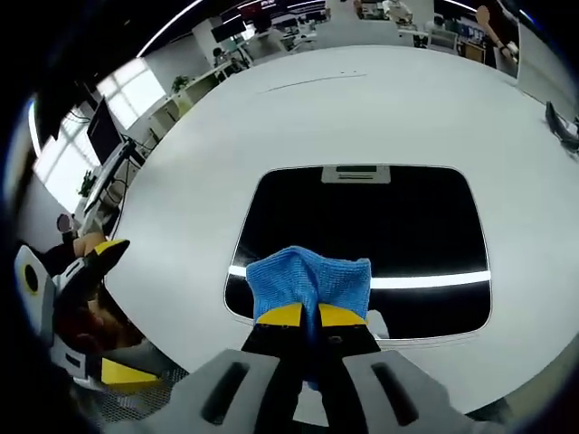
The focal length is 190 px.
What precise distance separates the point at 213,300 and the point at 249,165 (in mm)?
180

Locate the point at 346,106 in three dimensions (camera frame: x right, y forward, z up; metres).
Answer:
(0.080, 0.273, 0.192)

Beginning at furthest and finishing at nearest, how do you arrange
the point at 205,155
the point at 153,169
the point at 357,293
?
the point at 153,169
the point at 205,155
the point at 357,293

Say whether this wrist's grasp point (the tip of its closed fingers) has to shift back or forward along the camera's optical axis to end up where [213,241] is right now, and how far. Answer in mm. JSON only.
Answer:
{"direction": "forward", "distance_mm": 73}

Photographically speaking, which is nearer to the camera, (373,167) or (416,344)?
(416,344)

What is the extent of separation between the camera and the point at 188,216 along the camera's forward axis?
238 mm

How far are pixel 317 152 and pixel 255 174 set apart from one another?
0.083 m

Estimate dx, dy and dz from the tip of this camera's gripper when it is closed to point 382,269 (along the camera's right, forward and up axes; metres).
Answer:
(0.051, 0.004, 0.018)

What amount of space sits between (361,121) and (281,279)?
9.40 inches

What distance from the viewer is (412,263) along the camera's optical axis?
0.411 ft

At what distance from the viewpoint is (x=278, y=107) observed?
0.339 metres

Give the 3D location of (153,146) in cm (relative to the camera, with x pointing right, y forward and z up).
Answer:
(-363.1, 341.8, 184.0)

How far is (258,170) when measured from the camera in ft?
0.786

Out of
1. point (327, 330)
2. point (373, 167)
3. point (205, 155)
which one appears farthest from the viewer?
point (205, 155)

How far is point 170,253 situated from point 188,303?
85mm

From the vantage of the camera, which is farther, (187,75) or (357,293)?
(187,75)

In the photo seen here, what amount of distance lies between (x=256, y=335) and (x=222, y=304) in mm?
106

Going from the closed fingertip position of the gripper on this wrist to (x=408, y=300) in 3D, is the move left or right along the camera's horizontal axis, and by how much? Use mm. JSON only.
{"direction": "right", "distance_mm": 68}

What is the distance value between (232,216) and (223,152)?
15.7 cm

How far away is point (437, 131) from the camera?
0.630 ft

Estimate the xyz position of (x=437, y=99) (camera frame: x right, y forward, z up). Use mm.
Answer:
(262, 235, 229)

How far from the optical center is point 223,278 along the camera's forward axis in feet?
0.567

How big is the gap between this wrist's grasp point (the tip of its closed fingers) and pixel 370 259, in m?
0.051

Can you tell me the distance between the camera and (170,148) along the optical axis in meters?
0.444

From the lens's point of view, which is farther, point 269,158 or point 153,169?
point 153,169

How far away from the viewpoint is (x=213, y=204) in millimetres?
232

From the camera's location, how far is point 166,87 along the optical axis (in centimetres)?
303.8
